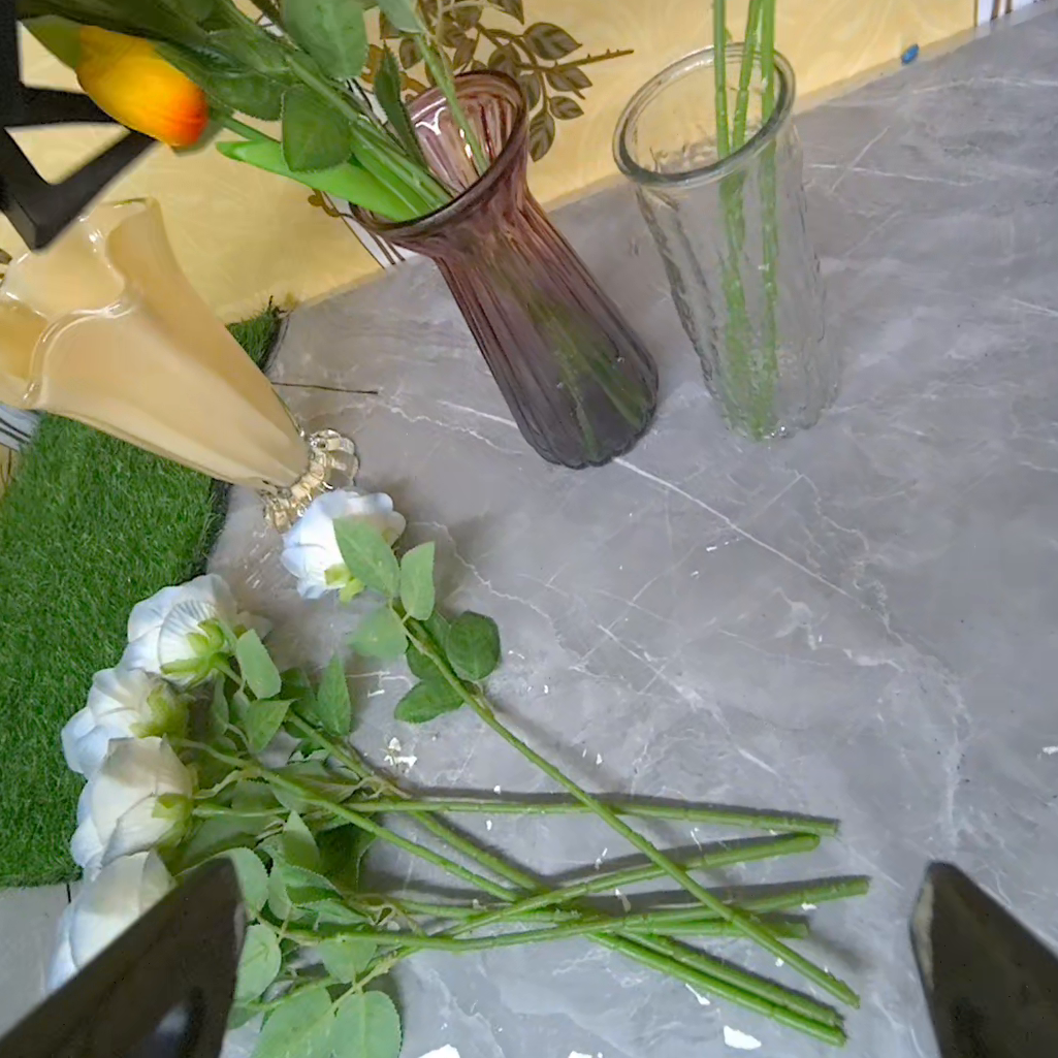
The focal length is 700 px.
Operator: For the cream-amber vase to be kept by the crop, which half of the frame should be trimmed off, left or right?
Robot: right
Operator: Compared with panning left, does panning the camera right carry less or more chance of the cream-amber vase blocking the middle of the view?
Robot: less
